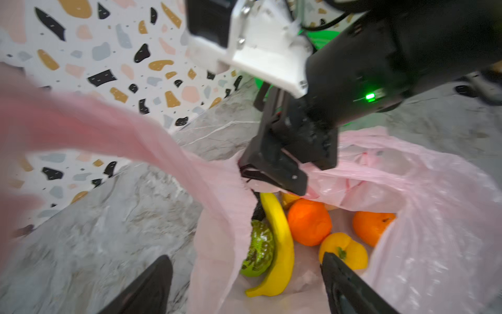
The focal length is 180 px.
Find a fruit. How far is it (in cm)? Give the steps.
Pixel: (309, 219)
Edge pixels: (289, 227), (329, 216)
Span in pixels = √((329 − 289)² + (227 − 216)²) = 41 px
Physical span ≈ 6.7 cm
Distance from the camera = focal length × physical span ÷ span in pixels = 180 × 6.7 ÷ 41 = 29.4 cm
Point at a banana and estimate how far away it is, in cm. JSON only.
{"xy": [278, 278], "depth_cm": 26.6}
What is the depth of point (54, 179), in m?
0.452
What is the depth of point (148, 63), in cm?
46.1
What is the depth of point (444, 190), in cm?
16.2
